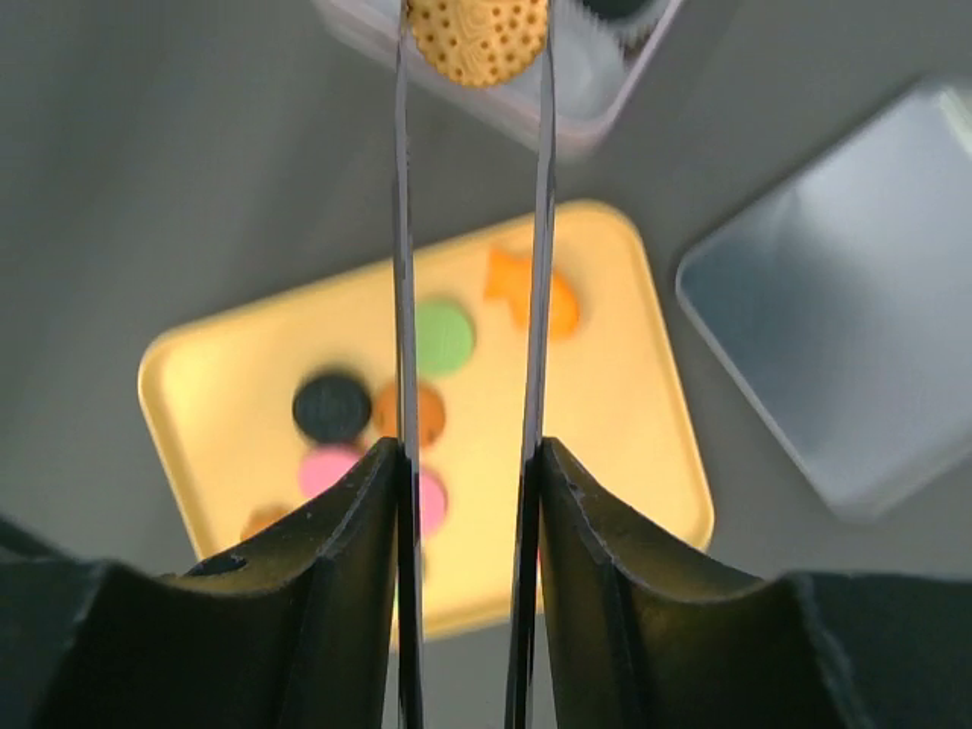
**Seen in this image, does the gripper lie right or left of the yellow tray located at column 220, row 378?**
right

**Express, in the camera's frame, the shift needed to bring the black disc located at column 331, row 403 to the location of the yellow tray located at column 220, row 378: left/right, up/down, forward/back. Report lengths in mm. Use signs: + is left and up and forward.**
[+71, +14, +14]

